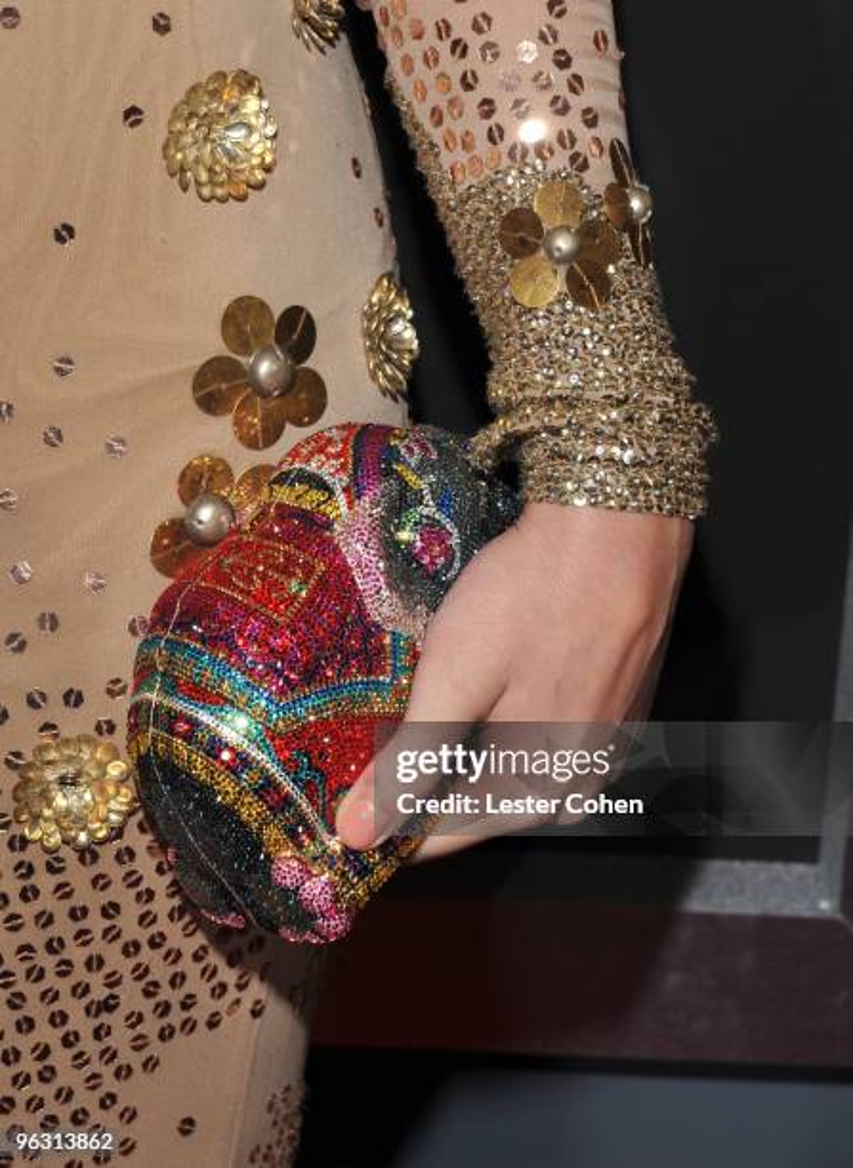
Operator: Is the surface at 62,983 nearer to the point the photo was taken from than the beaded clutch purse? Reply YES or NO.
Robot: NO
Operator: For this image, determine the depth of the surface at 567,678. Use inches.
Robot: 26.1 in
Operator: What's the z-distance of the surface at 155,678 from the camera (inches)?
Robot: 25.4 in
Operator: Depth reading at the surface at 386,399 (inches)?
Robot: 28.8 in
Operator: Using depth, how far is the beaded clutch purse near 300,672 from the surface at 62,983 (inches)?
Robot: 6.6 in
